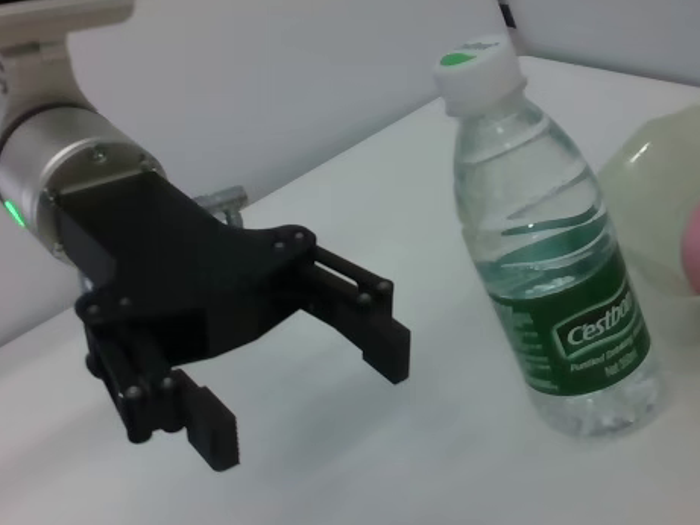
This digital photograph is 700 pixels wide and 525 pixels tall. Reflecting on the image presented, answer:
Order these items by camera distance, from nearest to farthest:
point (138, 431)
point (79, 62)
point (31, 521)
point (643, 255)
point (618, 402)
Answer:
point (138, 431), point (618, 402), point (643, 255), point (31, 521), point (79, 62)

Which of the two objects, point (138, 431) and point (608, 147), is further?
point (608, 147)

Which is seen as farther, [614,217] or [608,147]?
[608,147]

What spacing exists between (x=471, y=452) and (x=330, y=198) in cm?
39.1

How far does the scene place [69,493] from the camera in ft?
1.81

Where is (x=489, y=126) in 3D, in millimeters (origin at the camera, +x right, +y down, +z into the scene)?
(51, -50, 336)

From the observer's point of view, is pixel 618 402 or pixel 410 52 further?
pixel 410 52

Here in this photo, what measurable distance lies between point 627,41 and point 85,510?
545 mm

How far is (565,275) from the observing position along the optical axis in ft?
1.14

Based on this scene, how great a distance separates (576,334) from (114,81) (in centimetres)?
55.8

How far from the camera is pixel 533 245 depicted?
343mm

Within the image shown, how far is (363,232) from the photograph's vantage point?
694 millimetres

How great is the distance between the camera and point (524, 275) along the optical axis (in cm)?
35.0

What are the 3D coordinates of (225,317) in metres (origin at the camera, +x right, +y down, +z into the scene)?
(-0.041, 0.018, 0.305)

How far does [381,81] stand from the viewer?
2.887 ft

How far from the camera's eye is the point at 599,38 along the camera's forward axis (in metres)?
0.79

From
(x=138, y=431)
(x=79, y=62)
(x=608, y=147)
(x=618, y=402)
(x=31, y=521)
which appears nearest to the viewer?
(x=138, y=431)

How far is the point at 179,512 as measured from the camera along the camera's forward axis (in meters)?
0.49

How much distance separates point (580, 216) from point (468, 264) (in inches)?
9.47

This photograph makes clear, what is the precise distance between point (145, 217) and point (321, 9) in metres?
0.55

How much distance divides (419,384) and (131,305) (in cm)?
23.3

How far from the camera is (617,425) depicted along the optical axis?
396mm

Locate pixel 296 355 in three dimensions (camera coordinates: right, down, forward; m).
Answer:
(-0.033, 0.059, 0.577)
